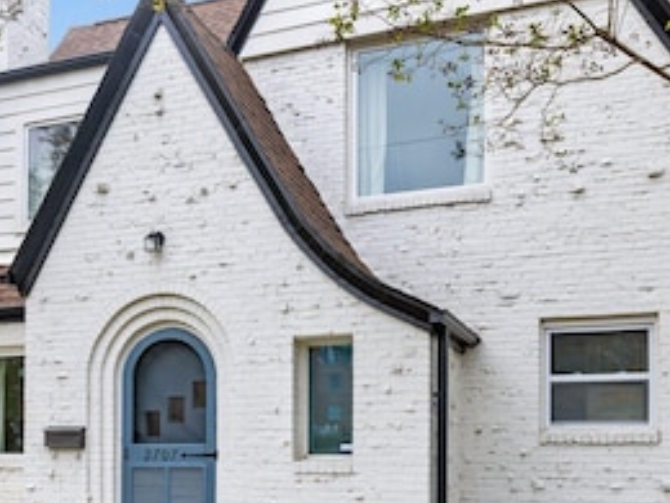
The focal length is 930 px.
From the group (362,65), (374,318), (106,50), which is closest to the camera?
(374,318)

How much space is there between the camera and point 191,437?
28.5 feet

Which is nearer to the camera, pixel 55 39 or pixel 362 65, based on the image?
pixel 362 65

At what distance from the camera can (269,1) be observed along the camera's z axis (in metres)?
9.99

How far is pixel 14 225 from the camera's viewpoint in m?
11.5

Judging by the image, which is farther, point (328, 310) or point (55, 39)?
point (55, 39)

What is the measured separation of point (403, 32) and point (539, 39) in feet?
3.96

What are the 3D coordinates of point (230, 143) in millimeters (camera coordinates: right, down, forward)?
(-980, -1007, 8638)

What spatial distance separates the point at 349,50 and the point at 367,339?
129 inches

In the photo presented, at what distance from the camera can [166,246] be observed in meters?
8.75

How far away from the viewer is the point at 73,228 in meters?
9.11

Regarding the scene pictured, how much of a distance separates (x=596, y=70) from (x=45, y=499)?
21.5 feet

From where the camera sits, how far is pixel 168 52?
8.96 m

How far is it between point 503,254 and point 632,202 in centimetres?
123

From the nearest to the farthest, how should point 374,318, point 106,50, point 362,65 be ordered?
point 374,318 < point 362,65 < point 106,50

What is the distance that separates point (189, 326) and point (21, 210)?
401cm

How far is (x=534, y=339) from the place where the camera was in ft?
28.7

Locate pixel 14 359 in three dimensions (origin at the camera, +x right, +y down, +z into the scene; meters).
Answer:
(-3.95, 1.33, 11.25)

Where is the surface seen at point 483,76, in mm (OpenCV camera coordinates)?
(1401, -1676, 9038)

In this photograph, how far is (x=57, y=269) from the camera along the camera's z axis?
914 cm

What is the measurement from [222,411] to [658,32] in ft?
17.1

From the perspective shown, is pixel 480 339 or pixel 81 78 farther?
pixel 81 78

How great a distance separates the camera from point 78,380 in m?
8.88
